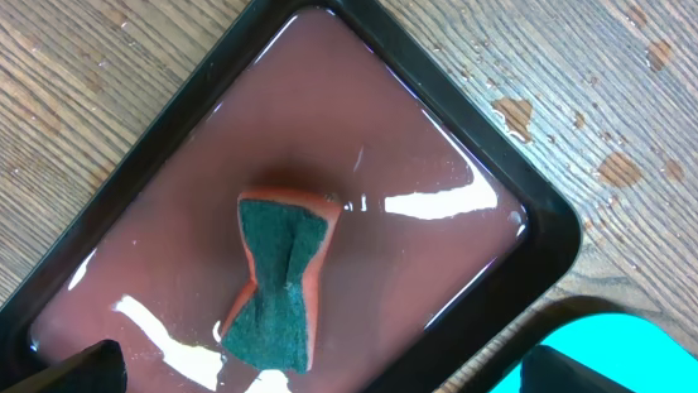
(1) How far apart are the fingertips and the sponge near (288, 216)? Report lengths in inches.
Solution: roughly 4.3 inches
